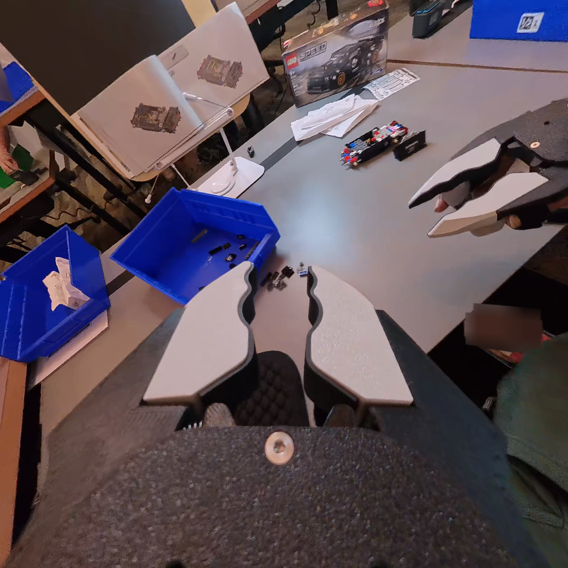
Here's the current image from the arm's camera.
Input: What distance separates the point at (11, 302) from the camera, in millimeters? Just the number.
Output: 599
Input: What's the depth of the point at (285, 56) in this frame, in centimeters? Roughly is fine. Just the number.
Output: 63
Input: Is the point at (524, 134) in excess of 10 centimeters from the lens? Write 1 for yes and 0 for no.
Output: 1
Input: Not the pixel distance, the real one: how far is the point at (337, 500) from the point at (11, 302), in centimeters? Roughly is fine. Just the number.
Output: 89
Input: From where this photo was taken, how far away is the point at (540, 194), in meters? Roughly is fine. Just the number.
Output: 0.20
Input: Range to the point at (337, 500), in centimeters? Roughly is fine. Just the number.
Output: 4
